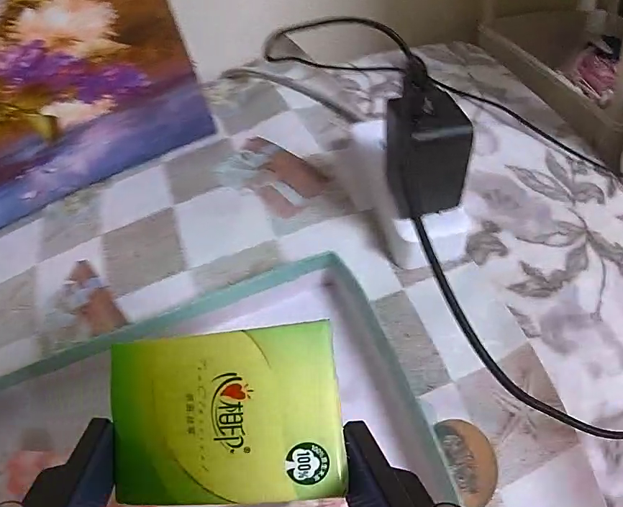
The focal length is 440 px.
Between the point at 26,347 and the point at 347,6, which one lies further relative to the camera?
the point at 347,6

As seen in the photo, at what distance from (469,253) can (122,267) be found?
24.2 centimetres

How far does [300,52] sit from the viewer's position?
16.33 inches

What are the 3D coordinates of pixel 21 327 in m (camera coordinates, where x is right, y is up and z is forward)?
(-0.217, -0.052, 0.277)

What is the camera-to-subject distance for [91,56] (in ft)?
1.00

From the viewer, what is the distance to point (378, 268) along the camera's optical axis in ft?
0.93

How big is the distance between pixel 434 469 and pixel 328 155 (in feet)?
0.79

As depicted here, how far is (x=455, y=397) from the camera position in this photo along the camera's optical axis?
0.23m

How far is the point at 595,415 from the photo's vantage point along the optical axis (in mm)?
209

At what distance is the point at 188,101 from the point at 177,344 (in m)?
0.30

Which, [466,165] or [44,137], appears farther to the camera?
[44,137]

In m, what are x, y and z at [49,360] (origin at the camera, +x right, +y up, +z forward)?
(-0.159, -0.064, 0.231)

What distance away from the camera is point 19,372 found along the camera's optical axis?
8.93 inches

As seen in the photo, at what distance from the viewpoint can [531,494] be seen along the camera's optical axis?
0.19 m

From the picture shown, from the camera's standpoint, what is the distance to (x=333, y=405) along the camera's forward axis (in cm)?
10.6

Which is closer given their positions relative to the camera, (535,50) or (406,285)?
(406,285)

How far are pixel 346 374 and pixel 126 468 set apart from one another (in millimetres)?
155
